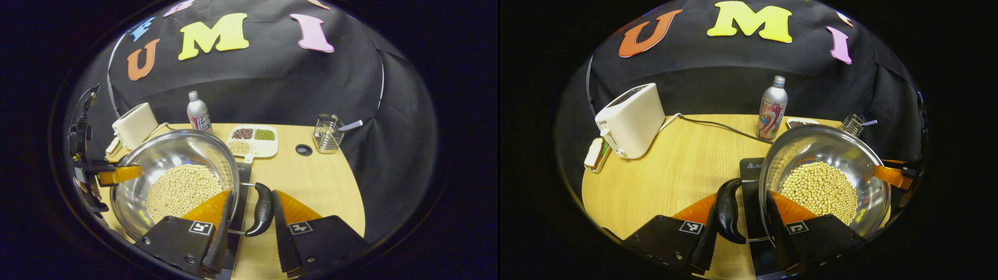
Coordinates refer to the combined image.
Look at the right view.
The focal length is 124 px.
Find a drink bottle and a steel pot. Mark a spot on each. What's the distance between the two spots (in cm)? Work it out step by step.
Drink bottle: at (773, 108), depth ≈ 26.5 cm
Steel pot: at (850, 155), depth ≈ 19.9 cm
Offset across the image ≈ 20.1 cm
Depth offset = 26.5 - 19.9 = 6.6 cm
Distance = sqrt(offset across the image^2 + depth offset^2) = sqrt(20.1^2 + 6.6^2) = 21.2 cm
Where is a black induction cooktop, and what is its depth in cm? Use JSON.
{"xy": [750, 167], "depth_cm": 19.7}
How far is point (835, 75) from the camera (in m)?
0.409
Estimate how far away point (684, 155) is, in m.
0.274
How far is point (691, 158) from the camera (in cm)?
26.9
